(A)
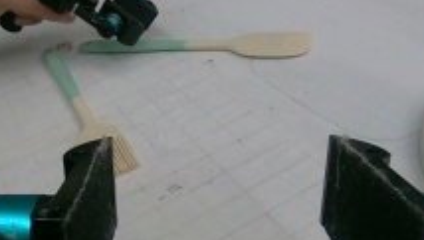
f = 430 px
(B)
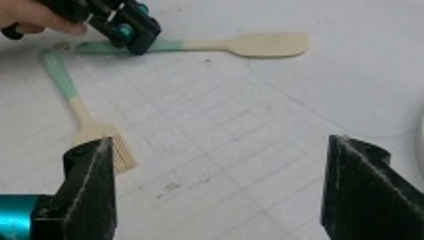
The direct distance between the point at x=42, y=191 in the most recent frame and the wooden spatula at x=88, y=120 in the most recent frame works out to 6.8 centimeters.
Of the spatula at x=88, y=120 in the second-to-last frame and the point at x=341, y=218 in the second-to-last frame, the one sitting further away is the spatula at x=88, y=120 in the second-to-last frame.
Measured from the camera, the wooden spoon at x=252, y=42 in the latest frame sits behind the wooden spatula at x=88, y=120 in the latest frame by 7.5 centimeters.
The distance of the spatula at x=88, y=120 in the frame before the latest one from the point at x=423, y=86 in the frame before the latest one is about 23.5 centimeters.
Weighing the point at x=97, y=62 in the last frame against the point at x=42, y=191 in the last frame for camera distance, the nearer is the point at x=42, y=191 in the last frame.
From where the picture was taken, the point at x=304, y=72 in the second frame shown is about 33.7 centimeters away.
